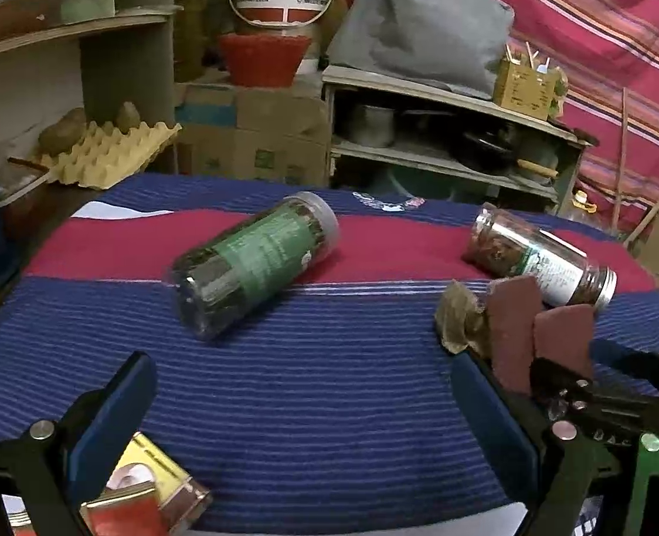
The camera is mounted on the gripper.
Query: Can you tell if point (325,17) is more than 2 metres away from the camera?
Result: no
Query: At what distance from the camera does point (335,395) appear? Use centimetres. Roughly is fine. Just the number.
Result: 21
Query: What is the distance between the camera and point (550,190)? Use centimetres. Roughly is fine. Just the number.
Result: 91
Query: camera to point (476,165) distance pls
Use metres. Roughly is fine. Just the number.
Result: 0.93
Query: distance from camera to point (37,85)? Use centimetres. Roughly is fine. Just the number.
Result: 50
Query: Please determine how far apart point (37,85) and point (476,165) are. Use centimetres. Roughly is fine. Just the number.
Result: 111
